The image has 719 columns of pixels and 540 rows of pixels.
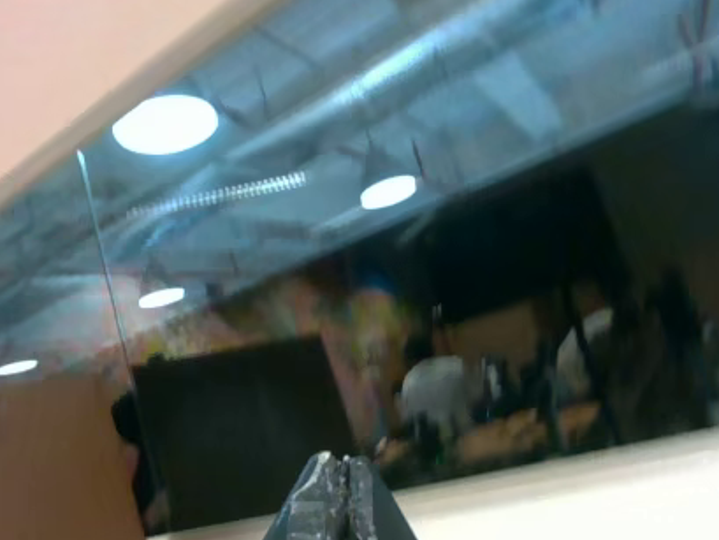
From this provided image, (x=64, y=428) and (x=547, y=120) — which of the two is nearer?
(x=547, y=120)

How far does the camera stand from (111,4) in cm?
123.2

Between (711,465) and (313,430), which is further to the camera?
(313,430)

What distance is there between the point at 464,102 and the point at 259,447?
76.1 centimetres

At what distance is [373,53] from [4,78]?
3.341 feet

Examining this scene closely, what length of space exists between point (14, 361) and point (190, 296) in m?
0.796

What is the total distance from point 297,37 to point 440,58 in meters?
0.310

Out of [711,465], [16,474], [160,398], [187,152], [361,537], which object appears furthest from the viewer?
[187,152]

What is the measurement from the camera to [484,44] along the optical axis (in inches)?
37.03

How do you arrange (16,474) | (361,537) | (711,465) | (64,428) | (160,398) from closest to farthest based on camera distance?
(361,537) < (711,465) < (16,474) < (64,428) < (160,398)

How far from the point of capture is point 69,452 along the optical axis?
1.116 metres

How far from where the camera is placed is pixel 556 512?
78.8cm

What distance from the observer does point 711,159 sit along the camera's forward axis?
768 millimetres

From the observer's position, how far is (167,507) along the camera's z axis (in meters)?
1.189

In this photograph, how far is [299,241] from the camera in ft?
3.778

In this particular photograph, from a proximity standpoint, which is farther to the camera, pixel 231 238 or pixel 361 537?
pixel 231 238

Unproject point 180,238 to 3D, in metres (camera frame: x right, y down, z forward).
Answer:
(-0.419, -0.074, 1.322)

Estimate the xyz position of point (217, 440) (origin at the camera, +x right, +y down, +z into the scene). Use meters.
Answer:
(-0.294, 0.352, 1.166)

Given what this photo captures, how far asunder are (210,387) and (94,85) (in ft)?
2.390

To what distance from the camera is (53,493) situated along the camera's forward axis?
1.059m

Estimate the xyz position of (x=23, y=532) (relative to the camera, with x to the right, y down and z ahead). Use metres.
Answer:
(-0.597, 0.466, 0.989)

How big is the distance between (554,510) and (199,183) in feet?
3.160

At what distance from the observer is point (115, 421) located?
122.4 centimetres
